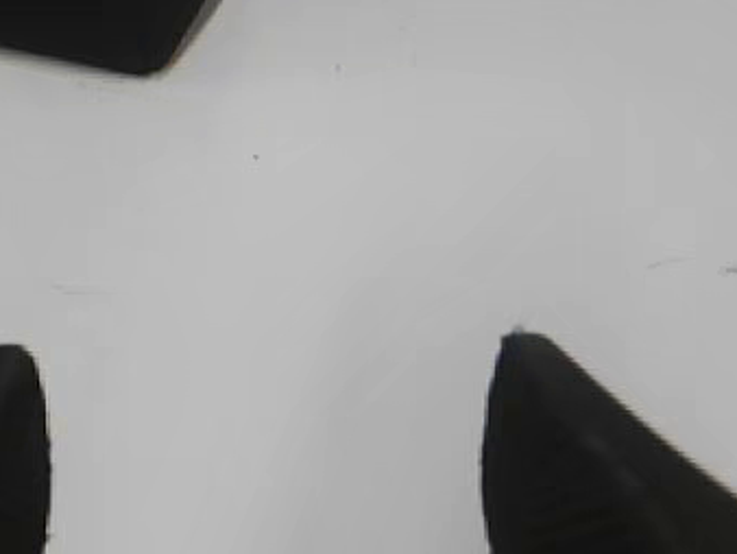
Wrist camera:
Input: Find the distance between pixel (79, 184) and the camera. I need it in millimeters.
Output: 415
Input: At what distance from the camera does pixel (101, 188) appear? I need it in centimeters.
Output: 41.4
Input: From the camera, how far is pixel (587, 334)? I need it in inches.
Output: 15.5
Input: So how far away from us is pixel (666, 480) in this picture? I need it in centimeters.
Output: 9.2
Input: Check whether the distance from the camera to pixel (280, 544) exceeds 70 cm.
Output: No
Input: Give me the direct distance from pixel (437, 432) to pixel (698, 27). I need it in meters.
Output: 0.230
